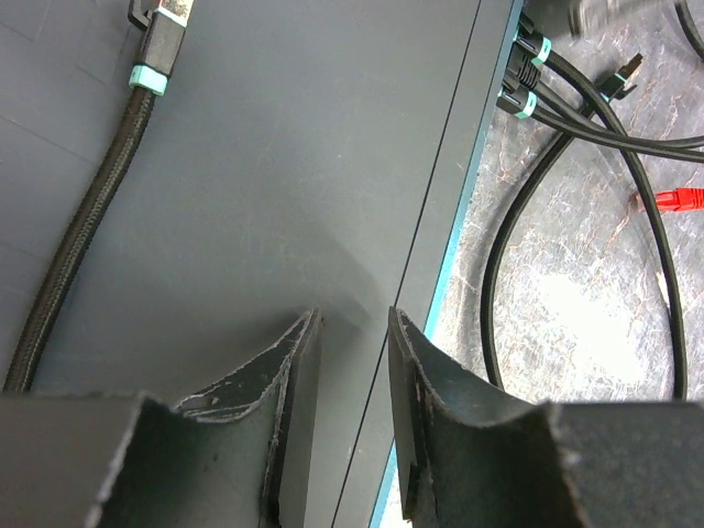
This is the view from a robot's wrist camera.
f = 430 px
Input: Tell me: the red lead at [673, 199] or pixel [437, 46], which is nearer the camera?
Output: pixel [437, 46]
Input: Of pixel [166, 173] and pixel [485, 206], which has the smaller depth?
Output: pixel [166, 173]
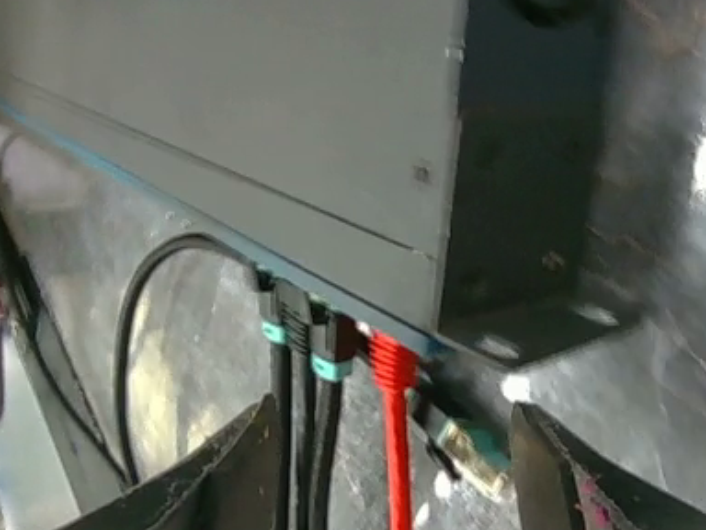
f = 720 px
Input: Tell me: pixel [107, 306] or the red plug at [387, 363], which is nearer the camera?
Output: the red plug at [387, 363]
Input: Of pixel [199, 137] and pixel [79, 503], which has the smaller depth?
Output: pixel [199, 137]
